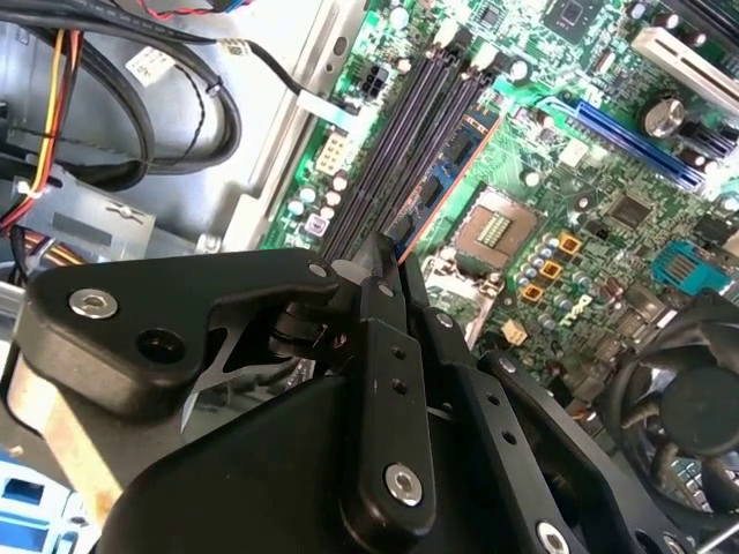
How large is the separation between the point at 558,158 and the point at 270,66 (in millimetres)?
161

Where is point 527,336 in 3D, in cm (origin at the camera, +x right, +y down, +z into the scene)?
(10.8, 4.1, 31.1)

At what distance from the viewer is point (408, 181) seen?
25.0cm

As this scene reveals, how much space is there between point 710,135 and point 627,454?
0.576ft

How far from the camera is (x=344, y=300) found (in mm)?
114

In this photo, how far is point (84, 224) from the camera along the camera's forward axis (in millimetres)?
213

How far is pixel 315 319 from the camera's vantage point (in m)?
0.109

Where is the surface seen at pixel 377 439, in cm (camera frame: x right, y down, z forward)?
(0.1, 2.4, 6.7)

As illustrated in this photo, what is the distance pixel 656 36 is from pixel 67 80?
262mm

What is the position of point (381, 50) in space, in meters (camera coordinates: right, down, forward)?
(0.007, -0.111, 0.223)

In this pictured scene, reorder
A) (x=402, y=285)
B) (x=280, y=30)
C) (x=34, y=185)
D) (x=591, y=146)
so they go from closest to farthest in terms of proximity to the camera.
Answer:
(x=402, y=285) < (x=34, y=185) < (x=280, y=30) < (x=591, y=146)

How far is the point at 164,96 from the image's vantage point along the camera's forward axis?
241 millimetres

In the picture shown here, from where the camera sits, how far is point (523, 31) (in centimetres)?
22.2

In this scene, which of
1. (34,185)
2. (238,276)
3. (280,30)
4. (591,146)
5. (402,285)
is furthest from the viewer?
(591,146)

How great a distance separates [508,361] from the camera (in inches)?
4.63

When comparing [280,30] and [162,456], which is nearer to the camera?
[162,456]

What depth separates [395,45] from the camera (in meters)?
0.222

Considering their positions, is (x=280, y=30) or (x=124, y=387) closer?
(x=124, y=387)

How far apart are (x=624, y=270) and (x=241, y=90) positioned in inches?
10.01

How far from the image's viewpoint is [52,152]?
190mm

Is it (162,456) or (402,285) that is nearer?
(162,456)

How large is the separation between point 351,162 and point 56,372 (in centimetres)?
19.6

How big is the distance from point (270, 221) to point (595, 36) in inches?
7.65
